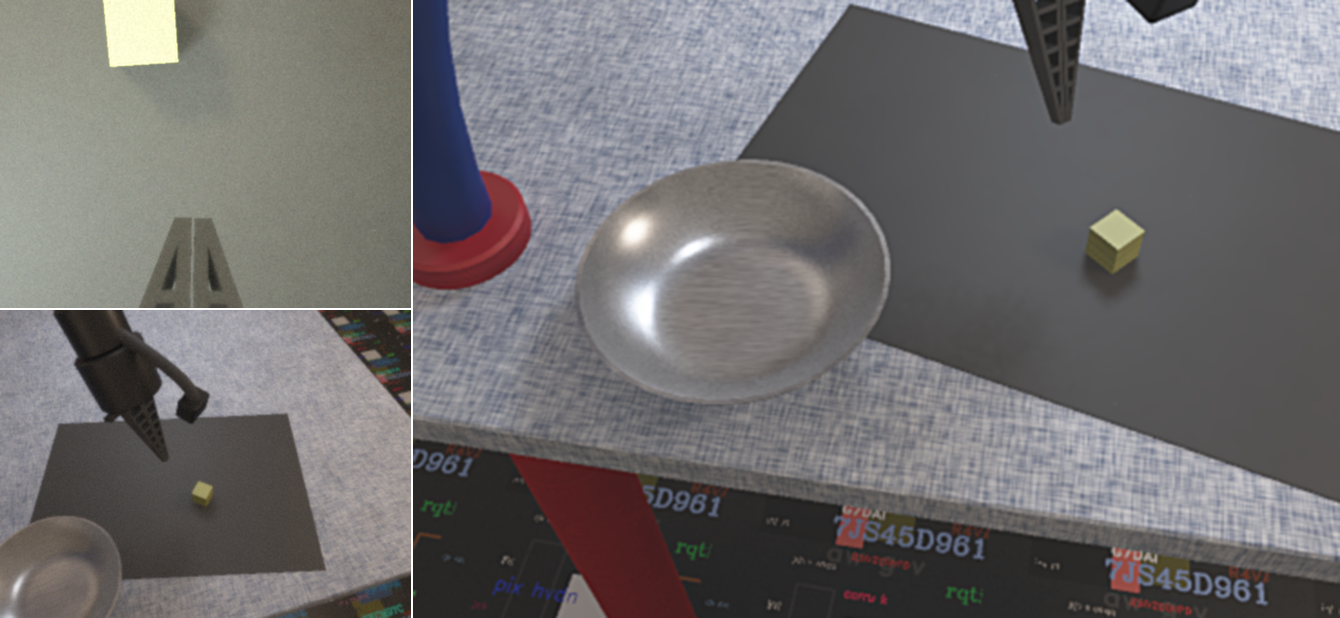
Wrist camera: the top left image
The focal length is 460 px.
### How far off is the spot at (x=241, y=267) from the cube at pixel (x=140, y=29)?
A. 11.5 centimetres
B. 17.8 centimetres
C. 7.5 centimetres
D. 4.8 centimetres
A

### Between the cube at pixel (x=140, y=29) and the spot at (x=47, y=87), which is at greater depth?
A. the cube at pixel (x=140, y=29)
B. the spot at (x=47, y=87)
B

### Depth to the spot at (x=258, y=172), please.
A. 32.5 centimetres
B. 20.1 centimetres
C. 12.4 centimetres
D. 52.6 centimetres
B

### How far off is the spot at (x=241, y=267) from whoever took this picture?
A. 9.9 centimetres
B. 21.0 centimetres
B

